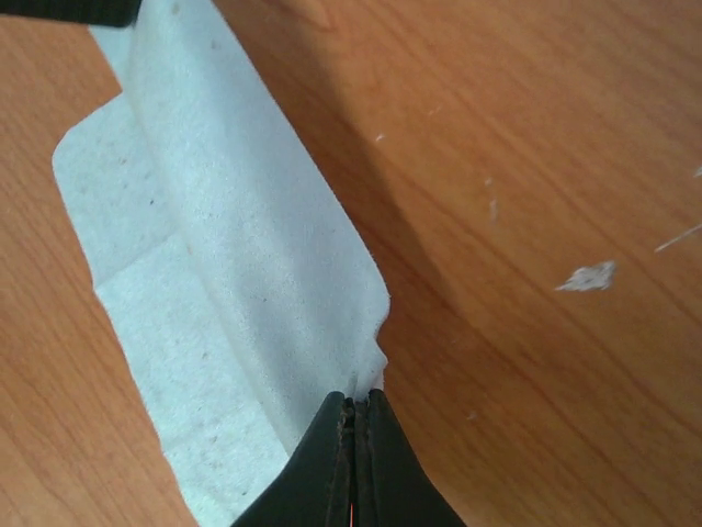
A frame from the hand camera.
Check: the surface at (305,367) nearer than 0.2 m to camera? Yes
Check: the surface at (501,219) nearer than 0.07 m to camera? No
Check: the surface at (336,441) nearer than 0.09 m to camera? Yes
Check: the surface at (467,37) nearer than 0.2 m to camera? Yes
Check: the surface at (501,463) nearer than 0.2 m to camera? Yes
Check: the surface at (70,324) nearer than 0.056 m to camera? No
